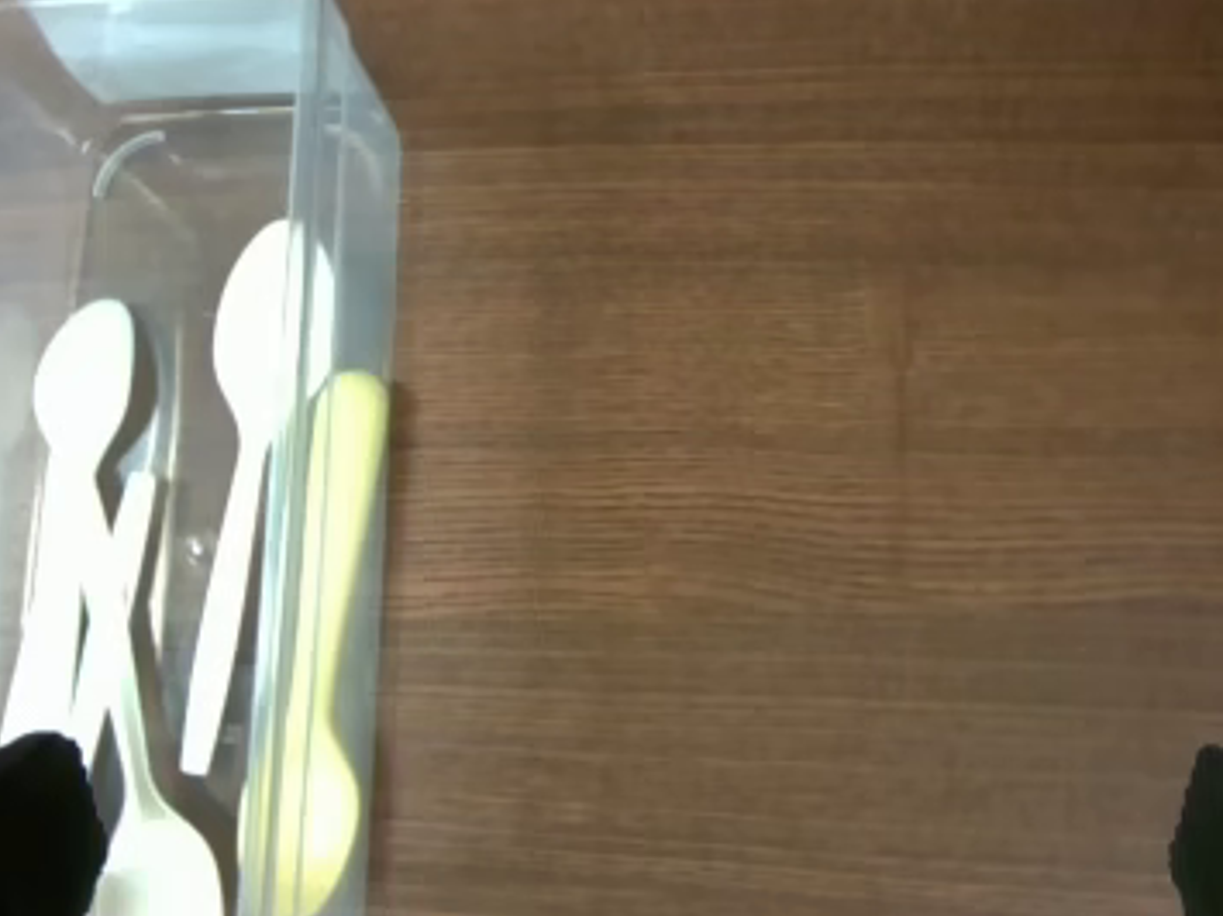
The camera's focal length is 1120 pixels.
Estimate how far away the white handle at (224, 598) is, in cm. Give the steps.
True size ≈ 10.2 cm
Edges: (192, 773), (254, 438)
Size in pixels = sqrt((254 - 192)^2 + (773 - 438)^2) = 341 px
Depth = focal length * true size / size in pixels = 1120 * 10.2 / 341 = 33.5 cm
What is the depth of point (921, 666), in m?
0.323
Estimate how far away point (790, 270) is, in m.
0.352
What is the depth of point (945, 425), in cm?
33.7
